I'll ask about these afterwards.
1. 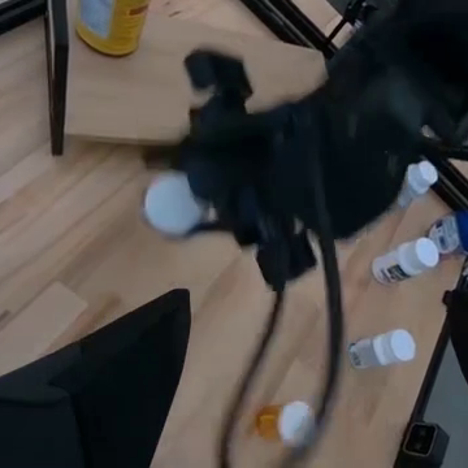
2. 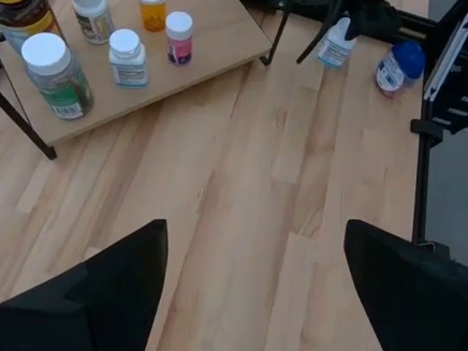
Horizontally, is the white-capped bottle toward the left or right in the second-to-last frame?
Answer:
Right
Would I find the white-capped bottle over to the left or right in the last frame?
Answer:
Left
